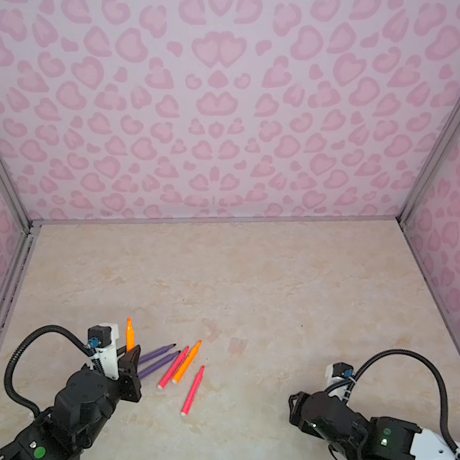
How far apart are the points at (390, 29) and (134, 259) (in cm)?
82.7
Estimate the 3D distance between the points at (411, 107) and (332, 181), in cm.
27.0
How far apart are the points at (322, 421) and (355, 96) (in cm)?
75.5
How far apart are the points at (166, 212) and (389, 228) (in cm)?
68.8
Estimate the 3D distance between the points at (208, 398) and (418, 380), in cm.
48.5
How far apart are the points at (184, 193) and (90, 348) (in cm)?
67.1
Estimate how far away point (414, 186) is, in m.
1.17
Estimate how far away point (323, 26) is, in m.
0.86
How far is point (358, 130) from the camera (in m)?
1.04
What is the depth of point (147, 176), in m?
1.14
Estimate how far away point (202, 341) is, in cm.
96.7
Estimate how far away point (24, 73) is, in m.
0.92
